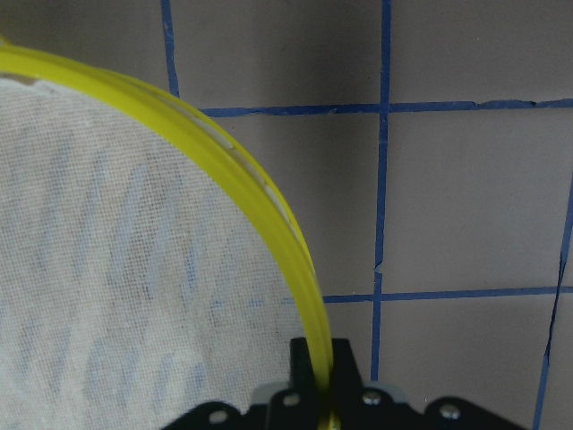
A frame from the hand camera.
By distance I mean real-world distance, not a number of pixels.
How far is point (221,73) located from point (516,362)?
21.2 in
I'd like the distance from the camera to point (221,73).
18.2 in
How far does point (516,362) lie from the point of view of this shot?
22.4 in
